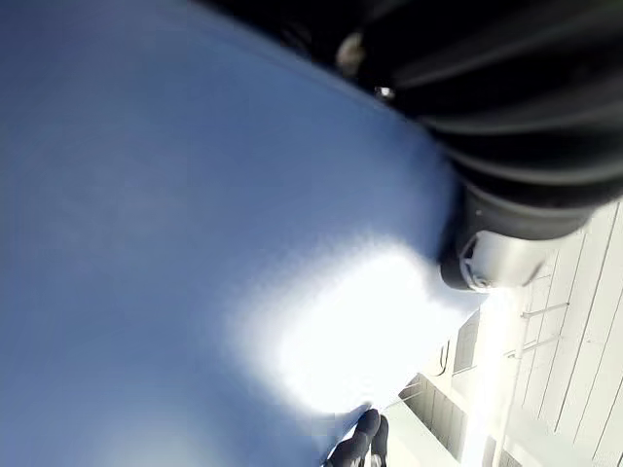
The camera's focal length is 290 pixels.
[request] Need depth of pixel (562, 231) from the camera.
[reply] 117 millimetres
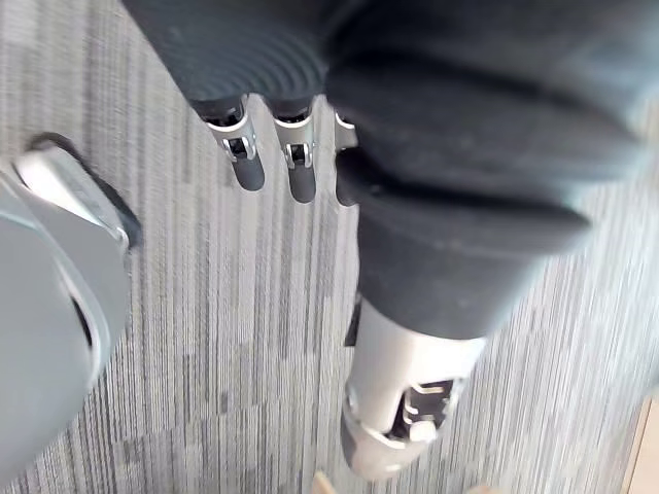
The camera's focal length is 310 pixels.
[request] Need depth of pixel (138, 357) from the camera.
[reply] 550 millimetres
